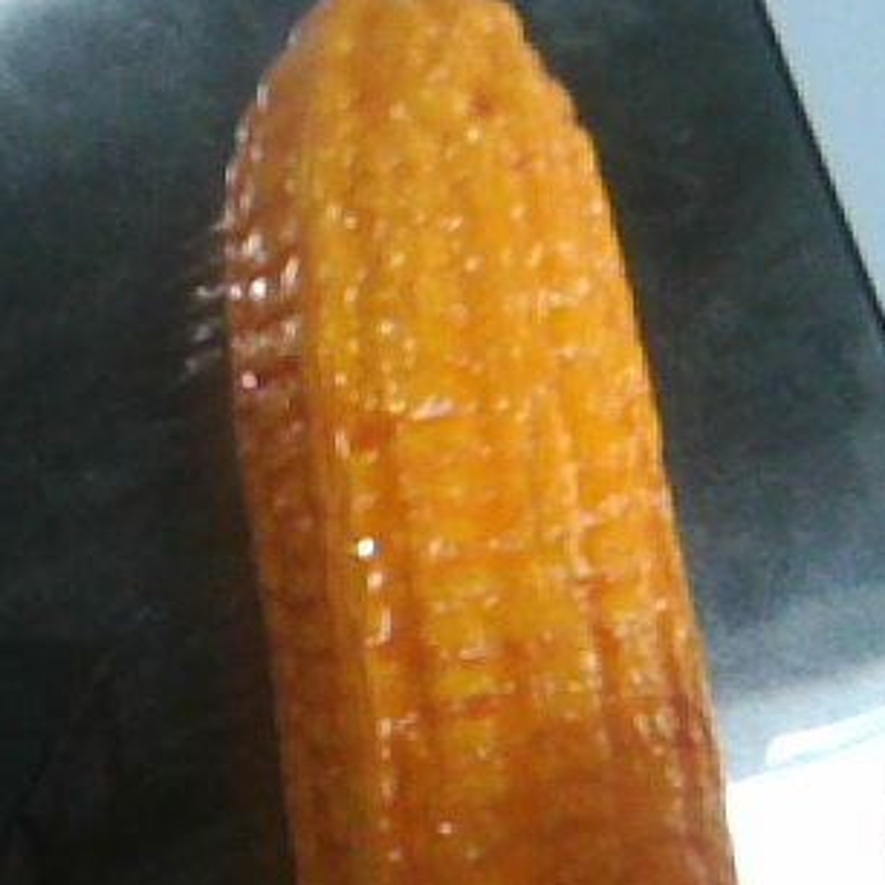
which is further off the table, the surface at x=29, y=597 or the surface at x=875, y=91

surface at x=29, y=597

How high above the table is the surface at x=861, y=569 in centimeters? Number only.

3.7

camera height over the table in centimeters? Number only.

19.7

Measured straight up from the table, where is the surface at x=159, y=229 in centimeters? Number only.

3.8

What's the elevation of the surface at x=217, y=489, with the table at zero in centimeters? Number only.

3.8

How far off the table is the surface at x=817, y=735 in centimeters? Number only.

3.7

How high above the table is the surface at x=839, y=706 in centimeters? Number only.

3.7

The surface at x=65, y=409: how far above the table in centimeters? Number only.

3.8

